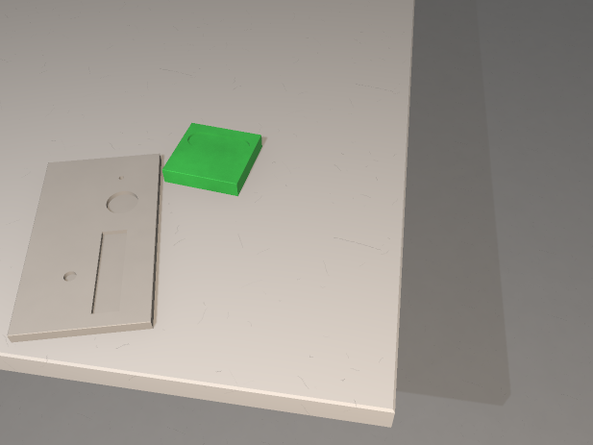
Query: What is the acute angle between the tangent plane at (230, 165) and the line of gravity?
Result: 90 deg.
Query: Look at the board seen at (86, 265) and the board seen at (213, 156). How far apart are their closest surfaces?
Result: 0.005 meters.
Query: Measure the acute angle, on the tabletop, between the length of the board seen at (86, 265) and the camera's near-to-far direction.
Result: 6 deg.
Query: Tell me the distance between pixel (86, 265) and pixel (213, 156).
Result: 0.175 meters.
